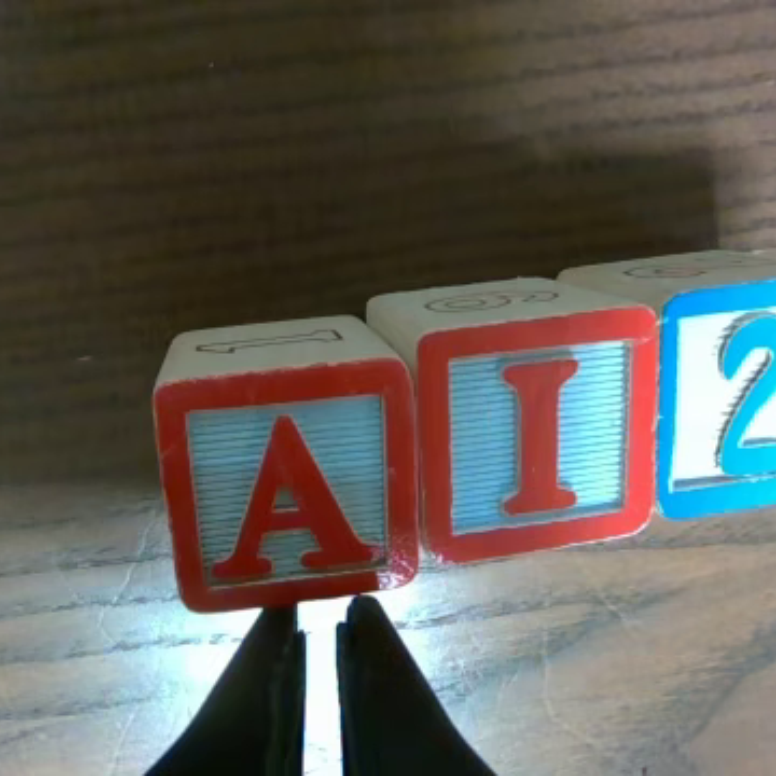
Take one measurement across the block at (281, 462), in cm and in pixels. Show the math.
True size ~ 2.9 cm
Opposite edges: (163, 476), (414, 448)
Size in the image = sqrt((414 - 163)**2 + (476 - 448)**2) = 253 px
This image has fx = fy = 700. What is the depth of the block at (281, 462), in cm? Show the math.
Distance = focal length * true size / size in the image = 700 * 2.9 / 253 = 8.0 cm
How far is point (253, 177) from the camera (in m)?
0.102
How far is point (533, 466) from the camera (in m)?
0.086
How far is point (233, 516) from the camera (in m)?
0.081
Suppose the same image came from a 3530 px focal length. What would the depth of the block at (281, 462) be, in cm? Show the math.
Distance = focal length * true size / size in the image = 3530 * 2.9 / 253 = 40.5 cm
